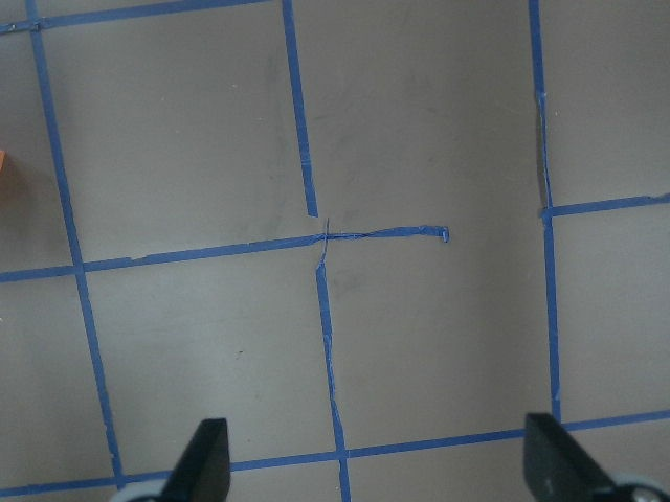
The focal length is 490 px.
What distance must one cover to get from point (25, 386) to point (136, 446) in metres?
0.13

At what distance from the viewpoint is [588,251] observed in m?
0.51

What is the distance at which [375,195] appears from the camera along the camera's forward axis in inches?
19.34

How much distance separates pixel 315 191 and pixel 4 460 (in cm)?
44.8

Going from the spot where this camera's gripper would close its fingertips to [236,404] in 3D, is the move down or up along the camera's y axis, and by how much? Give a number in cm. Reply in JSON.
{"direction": "down", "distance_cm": 10.5}

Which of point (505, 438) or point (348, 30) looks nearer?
point (348, 30)

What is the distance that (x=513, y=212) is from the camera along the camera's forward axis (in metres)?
0.50

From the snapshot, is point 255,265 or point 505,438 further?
point 505,438

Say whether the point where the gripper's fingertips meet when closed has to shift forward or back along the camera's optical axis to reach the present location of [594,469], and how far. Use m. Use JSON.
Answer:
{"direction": "back", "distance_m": 0.047}

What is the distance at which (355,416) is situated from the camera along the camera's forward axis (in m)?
0.53

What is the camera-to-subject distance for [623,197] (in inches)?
19.55

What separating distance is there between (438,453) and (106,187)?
0.45 metres

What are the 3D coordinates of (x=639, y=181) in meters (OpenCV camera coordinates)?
(0.309, -0.073, 0.494)

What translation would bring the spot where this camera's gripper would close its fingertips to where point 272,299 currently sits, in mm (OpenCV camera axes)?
(-78, -9, 345)

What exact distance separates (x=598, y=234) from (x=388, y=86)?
0.866ft

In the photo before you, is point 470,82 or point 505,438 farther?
point 505,438

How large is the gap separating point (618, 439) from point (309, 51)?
53.0 centimetres

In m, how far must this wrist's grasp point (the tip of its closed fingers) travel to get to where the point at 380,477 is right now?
0.42

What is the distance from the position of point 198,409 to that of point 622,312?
464 millimetres

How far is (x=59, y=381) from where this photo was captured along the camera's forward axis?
51.4 centimetres

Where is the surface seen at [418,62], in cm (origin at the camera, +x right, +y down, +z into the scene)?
(8.0, -18.5, 47.2)

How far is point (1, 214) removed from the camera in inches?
19.18

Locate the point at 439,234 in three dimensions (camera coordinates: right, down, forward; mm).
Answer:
(105, -18, 499)

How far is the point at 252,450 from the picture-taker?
1.739 feet

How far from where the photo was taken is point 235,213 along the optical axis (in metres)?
0.49
